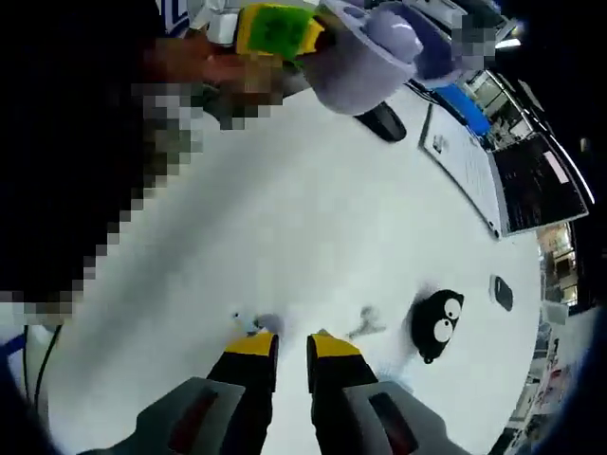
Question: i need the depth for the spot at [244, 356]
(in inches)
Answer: Its depth is about 3.0 in.

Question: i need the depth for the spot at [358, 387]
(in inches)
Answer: Its depth is about 2.1 in.

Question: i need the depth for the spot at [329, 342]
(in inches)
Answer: Its depth is about 3.7 in.

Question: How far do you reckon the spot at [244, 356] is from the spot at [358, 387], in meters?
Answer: About 0.051 m, straight-line.

